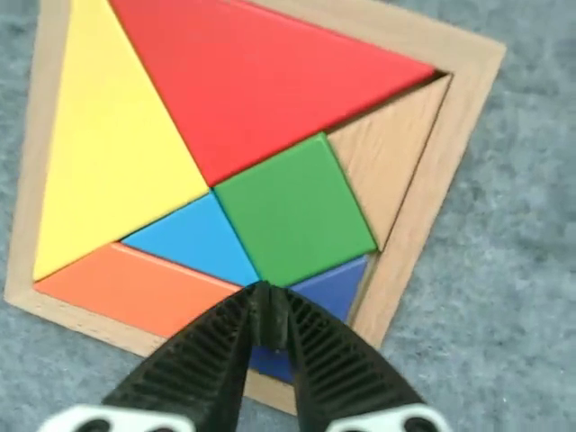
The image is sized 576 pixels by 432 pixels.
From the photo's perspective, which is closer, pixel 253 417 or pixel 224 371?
pixel 224 371

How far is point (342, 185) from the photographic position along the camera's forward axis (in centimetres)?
11.0

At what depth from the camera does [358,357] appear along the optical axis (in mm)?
93

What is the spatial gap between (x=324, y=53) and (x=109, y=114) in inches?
2.40

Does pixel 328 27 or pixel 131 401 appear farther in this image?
pixel 328 27

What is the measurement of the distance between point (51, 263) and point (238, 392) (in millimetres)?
74

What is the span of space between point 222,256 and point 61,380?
85mm

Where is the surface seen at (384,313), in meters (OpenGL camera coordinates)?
(0.025, -0.028, -0.119)

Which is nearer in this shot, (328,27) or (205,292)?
(328,27)

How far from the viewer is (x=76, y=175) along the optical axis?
118 mm

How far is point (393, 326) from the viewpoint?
127 mm

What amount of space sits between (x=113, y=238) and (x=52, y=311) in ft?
0.118

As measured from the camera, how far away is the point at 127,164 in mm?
115

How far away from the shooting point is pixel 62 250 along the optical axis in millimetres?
125

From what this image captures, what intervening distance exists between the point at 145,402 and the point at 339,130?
3.02 inches

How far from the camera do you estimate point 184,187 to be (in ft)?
0.377

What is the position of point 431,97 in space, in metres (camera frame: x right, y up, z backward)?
(0.034, 0.030, -0.103)

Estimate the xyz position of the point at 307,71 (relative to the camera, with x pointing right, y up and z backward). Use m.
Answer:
(0.002, 0.037, -0.104)

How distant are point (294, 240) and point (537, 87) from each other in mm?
76

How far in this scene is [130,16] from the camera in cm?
10.6

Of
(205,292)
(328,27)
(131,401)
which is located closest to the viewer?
(131,401)

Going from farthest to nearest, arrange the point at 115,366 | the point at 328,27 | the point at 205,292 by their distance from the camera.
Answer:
the point at 115,366 > the point at 205,292 > the point at 328,27

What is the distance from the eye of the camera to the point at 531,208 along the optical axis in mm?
113
